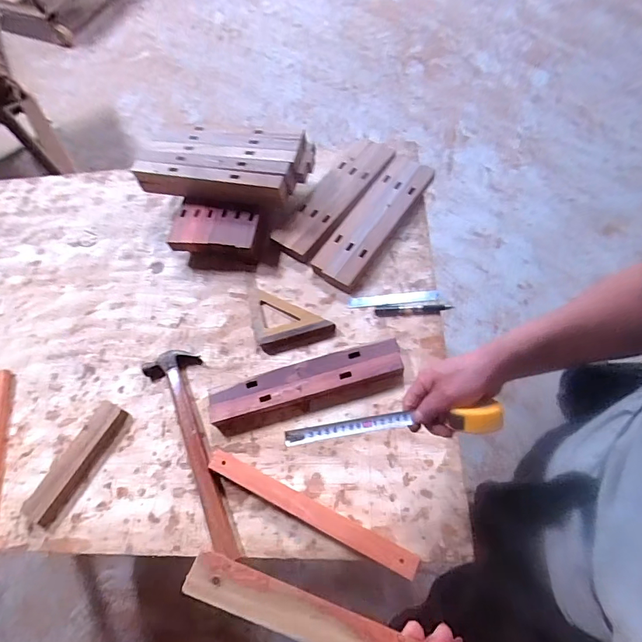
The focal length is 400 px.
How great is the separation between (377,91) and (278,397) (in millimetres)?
1904

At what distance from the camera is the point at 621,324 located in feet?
1.386

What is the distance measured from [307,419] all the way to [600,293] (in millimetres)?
439

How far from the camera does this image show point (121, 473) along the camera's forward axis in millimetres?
656

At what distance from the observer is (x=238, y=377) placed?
70.5cm

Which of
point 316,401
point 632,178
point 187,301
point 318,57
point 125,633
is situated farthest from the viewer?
point 318,57

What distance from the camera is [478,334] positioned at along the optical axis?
1.427m

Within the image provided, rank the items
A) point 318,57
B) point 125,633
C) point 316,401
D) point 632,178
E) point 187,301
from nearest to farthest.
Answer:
point 316,401 < point 187,301 < point 125,633 < point 632,178 < point 318,57

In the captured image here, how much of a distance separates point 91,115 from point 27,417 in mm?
1911

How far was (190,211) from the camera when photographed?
0.817m

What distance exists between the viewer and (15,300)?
2.741 ft

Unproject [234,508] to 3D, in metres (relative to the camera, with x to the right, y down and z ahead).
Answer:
(-0.130, 0.284, 0.611)

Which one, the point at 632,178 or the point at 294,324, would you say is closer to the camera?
the point at 294,324

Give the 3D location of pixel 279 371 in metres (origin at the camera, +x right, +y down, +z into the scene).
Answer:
(-0.069, 0.085, 0.677)

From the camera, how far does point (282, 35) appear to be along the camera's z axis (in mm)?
2224

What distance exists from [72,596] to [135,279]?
1.111 m

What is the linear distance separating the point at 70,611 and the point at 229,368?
1.134 m

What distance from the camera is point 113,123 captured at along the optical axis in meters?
2.032

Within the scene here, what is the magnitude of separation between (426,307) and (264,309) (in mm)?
297

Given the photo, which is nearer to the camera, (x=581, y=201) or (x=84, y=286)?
(x=84, y=286)

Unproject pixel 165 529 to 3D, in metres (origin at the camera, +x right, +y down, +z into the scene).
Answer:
(-0.236, 0.316, 0.611)

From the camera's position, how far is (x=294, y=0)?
2291 mm

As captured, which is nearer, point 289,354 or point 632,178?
point 289,354
